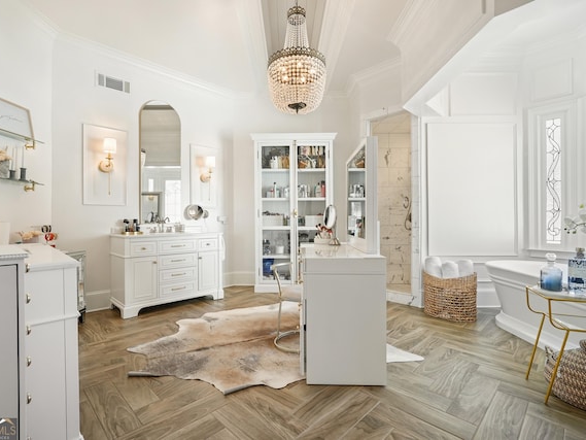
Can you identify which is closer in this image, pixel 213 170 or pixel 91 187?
pixel 91 187

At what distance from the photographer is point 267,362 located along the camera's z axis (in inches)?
93.9

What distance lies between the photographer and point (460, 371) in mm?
2308

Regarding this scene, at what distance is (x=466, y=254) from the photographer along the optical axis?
13.1ft

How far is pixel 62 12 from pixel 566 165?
5.80 metres

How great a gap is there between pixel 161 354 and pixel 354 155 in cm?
247

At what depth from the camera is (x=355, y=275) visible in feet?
6.93

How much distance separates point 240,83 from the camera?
4.76 meters

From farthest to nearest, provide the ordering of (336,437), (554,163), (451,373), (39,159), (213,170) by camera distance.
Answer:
(213,170) > (554,163) > (39,159) > (451,373) > (336,437)

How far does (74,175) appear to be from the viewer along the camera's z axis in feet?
11.4

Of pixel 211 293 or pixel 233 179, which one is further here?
pixel 233 179

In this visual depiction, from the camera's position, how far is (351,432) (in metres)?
1.62

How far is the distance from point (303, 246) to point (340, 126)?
304cm

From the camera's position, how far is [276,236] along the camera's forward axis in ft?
16.2

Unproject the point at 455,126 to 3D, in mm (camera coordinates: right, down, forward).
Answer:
(2132, -1234, 3992)

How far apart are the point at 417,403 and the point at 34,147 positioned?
13.3 ft

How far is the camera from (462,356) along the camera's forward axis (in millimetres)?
2573

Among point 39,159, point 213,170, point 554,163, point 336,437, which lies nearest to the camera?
point 336,437

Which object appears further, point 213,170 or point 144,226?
point 213,170

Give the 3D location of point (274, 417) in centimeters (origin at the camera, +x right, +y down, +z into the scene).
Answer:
(-11, 117, 174)

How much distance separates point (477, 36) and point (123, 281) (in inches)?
162

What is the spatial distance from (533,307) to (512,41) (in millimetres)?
3038

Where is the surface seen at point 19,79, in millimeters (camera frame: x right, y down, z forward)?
(-2707, -1380, 2803)
